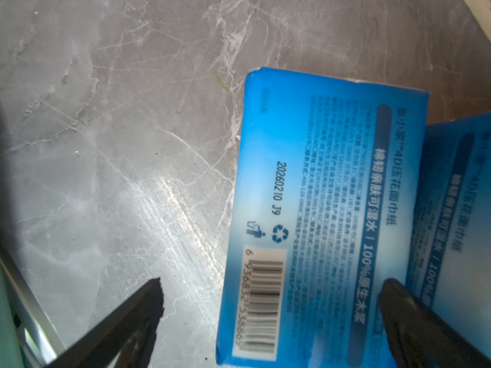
fingertips—the blue tissue pack distance, in cm? Tell me briefly.
My estimate: 3.8 cm.
